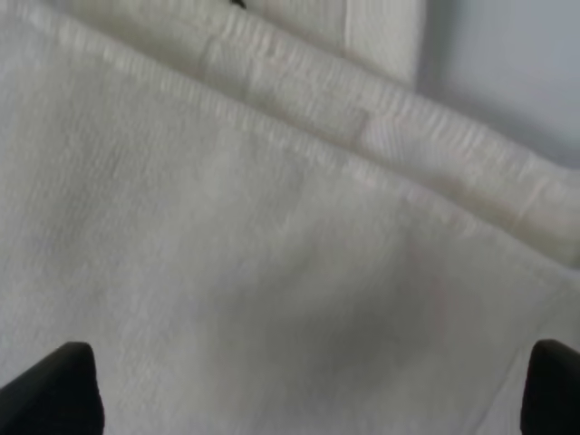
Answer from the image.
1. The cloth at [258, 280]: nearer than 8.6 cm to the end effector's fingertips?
yes
